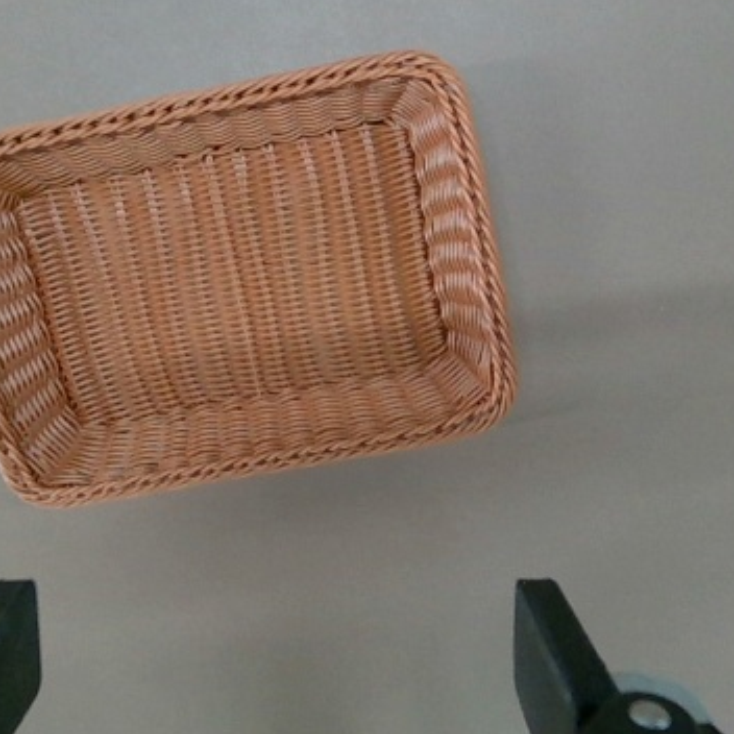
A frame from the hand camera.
The forward offset of the brown basket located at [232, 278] from the gripper's fingertips along the tool axis is 16 in.
To reach the brown basket, the hand has to go left.
